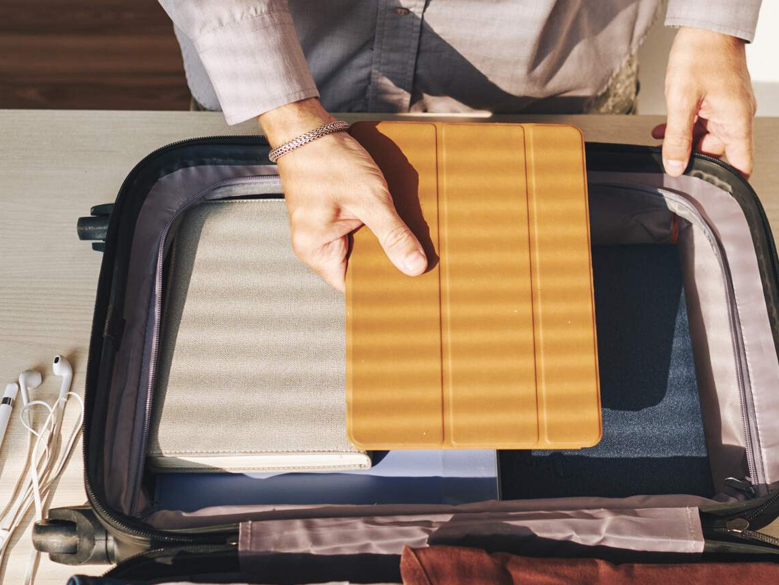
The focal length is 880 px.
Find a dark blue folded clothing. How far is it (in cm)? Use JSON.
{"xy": [632, 391], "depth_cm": 75.7}
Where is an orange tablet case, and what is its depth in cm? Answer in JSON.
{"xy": [475, 293], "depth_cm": 64.7}
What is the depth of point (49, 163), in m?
0.825
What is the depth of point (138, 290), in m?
0.698
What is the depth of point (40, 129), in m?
0.835
